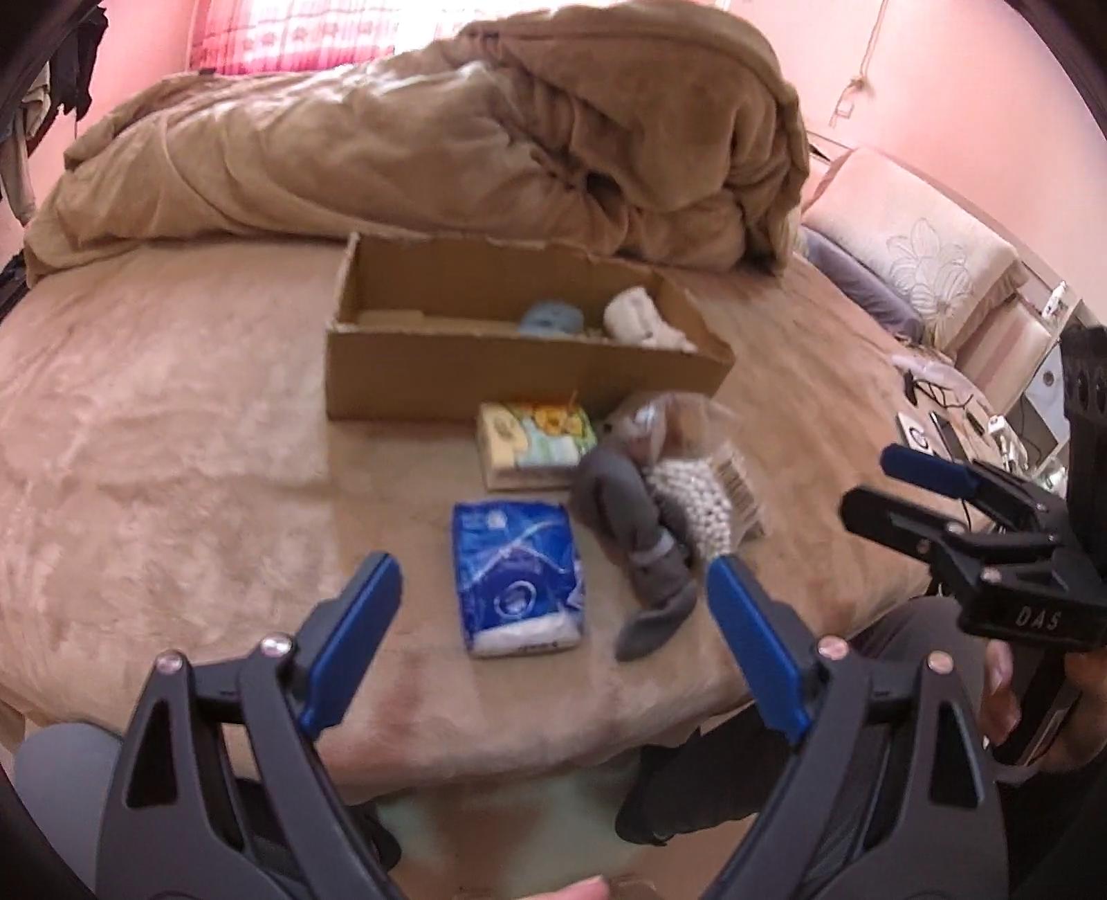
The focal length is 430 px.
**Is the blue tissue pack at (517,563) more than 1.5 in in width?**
yes

